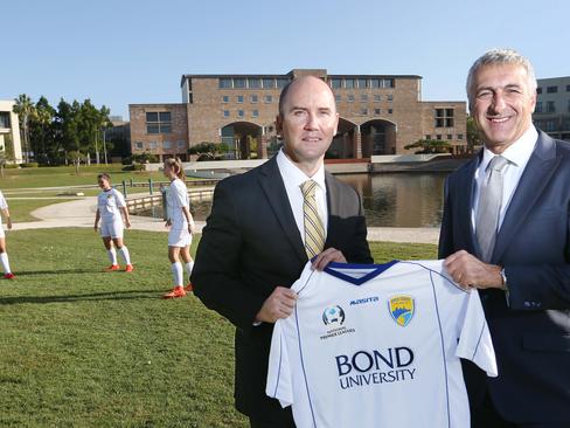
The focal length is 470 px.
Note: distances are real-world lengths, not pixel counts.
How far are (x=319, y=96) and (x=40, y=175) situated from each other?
58.5 meters

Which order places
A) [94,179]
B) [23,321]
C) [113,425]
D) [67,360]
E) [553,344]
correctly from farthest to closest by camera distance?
[94,179]
[23,321]
[67,360]
[113,425]
[553,344]

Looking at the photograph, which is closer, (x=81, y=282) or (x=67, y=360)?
(x=67, y=360)

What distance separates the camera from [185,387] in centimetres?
456

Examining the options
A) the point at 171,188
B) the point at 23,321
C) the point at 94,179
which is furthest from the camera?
the point at 94,179

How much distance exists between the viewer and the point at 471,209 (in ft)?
7.77

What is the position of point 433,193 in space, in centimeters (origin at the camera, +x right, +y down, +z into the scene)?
(1068, -147, 3418)

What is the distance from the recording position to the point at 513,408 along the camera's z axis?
2.19 m

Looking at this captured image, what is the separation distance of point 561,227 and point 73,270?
9.56 meters

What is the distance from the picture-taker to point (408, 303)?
7.49 ft

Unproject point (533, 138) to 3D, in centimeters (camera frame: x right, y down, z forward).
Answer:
(115, -35, 223)

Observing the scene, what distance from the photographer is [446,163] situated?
6875cm

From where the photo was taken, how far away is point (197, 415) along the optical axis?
13.3ft

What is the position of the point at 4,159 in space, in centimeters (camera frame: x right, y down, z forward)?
(-3239, -626, 5287)

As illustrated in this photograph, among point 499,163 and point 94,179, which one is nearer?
point 499,163

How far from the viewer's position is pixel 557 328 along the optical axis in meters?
2.14

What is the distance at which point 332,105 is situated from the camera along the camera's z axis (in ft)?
7.29

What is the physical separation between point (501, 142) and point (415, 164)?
7284cm

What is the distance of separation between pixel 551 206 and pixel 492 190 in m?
0.27

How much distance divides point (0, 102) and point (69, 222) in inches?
2754

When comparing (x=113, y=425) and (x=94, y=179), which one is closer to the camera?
(x=113, y=425)

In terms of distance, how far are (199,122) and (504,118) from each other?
79753 millimetres

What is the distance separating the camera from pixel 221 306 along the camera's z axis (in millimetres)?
2201
